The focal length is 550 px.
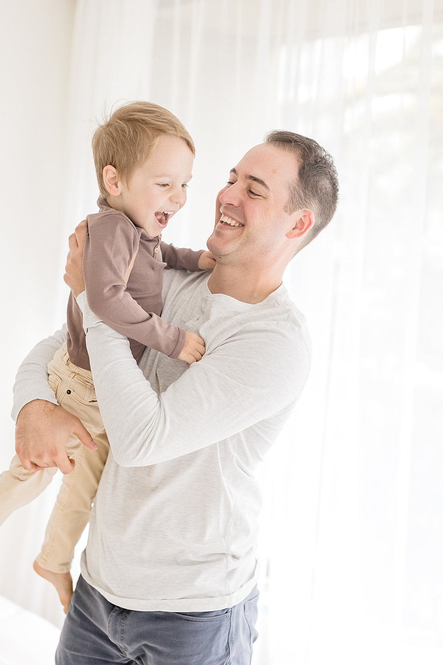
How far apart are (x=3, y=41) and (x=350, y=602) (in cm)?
271

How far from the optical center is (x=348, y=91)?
6.51 ft

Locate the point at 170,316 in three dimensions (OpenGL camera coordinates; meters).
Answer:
(-0.13, 0.04, -1.40)

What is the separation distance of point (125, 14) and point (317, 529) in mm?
2368

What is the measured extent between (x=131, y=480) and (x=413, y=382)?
106 centimetres

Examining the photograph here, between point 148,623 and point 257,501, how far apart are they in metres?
0.36

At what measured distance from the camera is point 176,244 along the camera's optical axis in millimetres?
2363

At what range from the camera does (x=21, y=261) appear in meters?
2.66

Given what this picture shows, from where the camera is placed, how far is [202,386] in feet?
3.55

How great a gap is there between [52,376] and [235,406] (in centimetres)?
56

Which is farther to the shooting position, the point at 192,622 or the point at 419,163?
the point at 419,163

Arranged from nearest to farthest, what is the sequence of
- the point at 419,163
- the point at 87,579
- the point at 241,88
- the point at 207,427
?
1. the point at 207,427
2. the point at 87,579
3. the point at 419,163
4. the point at 241,88

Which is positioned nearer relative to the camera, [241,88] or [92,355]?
[92,355]

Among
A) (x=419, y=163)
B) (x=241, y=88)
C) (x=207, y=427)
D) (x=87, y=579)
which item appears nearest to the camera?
(x=207, y=427)

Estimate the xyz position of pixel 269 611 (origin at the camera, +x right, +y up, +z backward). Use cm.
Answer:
(19, -108, -211)

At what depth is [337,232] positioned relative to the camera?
2.01 m

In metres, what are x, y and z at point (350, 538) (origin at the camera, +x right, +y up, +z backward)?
(0.45, -0.72, -1.92)

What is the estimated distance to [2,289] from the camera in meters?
2.59

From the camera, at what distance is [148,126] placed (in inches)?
50.6

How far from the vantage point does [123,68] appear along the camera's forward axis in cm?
253

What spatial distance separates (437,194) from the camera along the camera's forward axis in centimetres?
184

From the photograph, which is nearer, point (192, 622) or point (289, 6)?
point (192, 622)

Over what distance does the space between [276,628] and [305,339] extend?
1421mm
